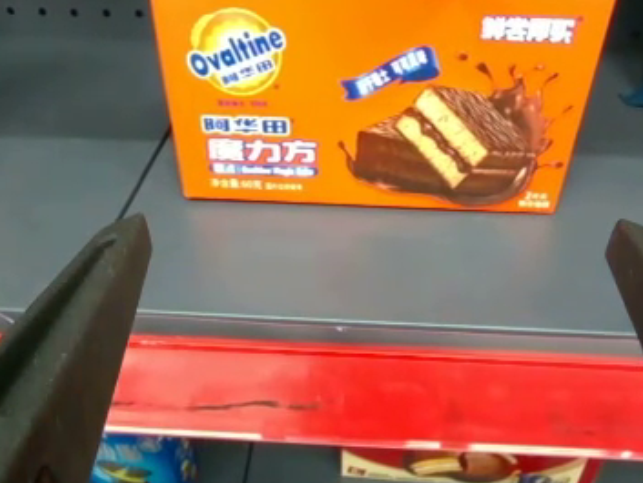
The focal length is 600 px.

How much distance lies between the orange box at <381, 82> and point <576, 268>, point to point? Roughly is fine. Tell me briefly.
Roughly 11 centimetres.
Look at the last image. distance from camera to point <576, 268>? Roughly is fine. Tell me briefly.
Looks like 24 centimetres.
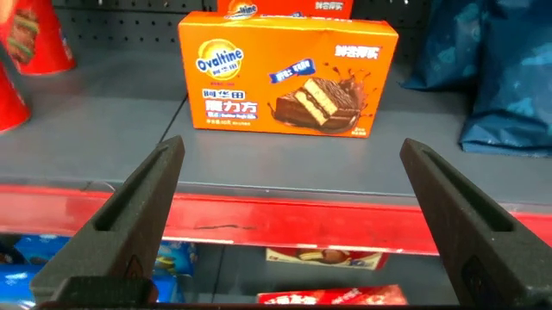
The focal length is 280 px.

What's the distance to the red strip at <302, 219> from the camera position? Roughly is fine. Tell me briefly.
Close to 22 centimetres.
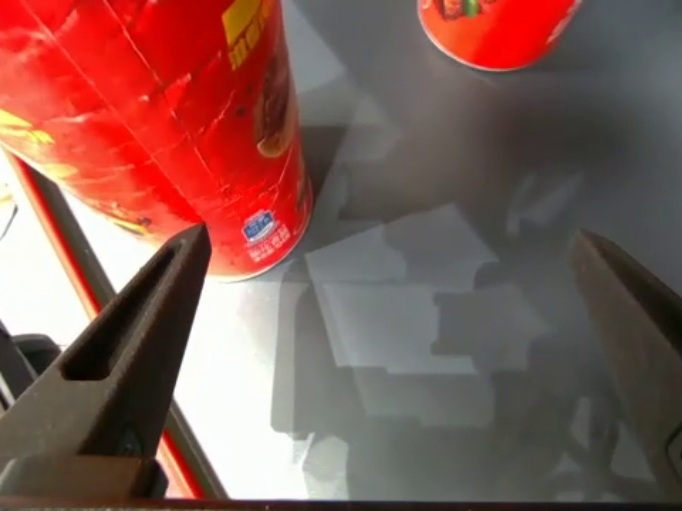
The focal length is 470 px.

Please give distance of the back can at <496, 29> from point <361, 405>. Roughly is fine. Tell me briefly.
I'd say 16 centimetres.
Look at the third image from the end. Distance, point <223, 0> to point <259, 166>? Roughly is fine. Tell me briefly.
About 7 centimetres.
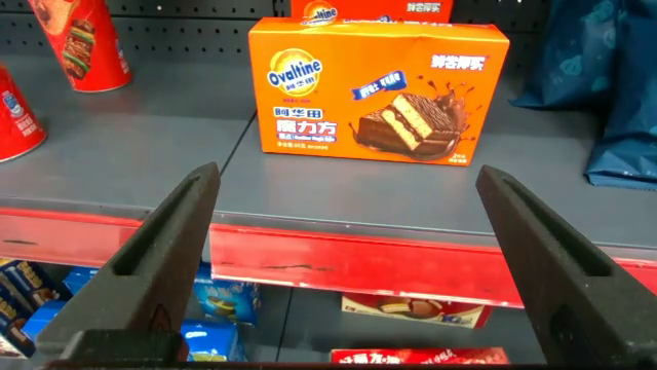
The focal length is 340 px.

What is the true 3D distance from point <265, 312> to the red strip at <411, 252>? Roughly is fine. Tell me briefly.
Roughly 45 centimetres.
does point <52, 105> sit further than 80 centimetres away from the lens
no
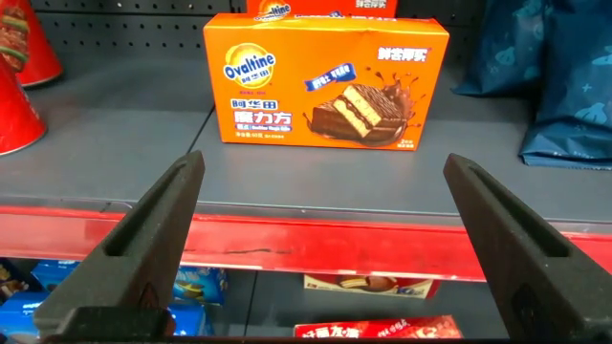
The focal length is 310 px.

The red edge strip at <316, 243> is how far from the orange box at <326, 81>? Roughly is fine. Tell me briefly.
Close to 12 centimetres.
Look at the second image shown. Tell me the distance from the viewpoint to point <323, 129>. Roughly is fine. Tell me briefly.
Approximately 27 centimetres.
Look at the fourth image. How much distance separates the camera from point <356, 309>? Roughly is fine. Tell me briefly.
60 centimetres from the camera.
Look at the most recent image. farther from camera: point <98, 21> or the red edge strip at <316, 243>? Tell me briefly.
Point <98, 21> is further.
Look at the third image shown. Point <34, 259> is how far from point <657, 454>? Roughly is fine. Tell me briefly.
Roughly 22 centimetres.
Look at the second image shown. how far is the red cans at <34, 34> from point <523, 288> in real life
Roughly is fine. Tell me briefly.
Just about 47 centimetres.
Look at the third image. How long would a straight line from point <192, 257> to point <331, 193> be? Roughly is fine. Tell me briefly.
It's about 9 centimetres.
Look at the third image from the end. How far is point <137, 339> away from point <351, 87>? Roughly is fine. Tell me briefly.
It comes to 16 centimetres.
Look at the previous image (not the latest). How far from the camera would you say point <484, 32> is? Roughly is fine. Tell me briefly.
Approximately 22 centimetres.
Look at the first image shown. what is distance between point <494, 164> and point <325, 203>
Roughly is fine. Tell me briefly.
Around 8 centimetres, point to point.
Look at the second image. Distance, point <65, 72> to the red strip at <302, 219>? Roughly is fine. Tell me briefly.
About 36 centimetres.
